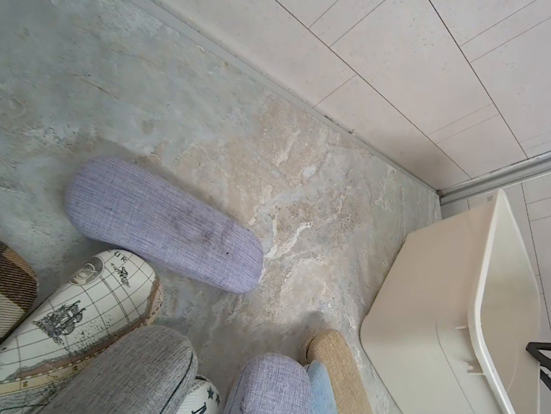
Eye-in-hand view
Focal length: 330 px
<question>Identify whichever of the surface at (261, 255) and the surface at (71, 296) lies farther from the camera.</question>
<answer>surface at (261, 255)</answer>
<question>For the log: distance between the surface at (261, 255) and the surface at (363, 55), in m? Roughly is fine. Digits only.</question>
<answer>0.29</answer>
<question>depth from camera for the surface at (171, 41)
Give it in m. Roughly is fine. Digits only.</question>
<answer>0.38</answer>
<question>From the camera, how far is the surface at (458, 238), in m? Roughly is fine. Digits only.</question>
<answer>0.47</answer>
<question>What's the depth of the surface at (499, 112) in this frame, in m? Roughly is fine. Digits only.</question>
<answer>0.52</answer>
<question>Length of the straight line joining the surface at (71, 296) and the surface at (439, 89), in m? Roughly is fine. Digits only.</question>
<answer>0.50</answer>
